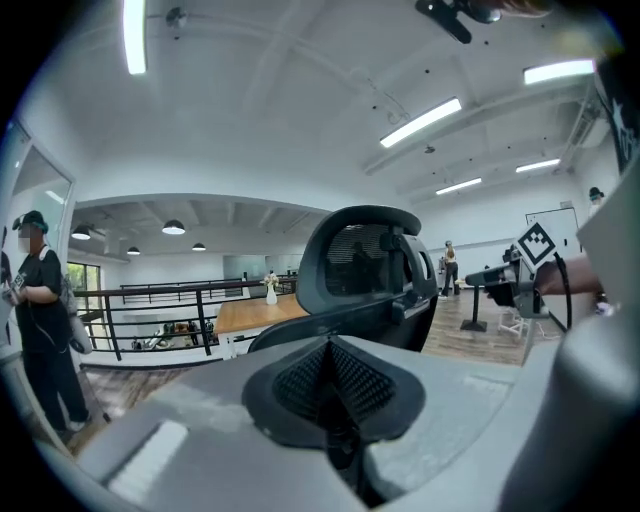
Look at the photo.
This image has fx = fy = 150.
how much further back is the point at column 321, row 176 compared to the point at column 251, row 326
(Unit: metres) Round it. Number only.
1.8
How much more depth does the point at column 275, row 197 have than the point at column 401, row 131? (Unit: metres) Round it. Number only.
0.7
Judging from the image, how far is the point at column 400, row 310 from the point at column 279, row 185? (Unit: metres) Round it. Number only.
2.6
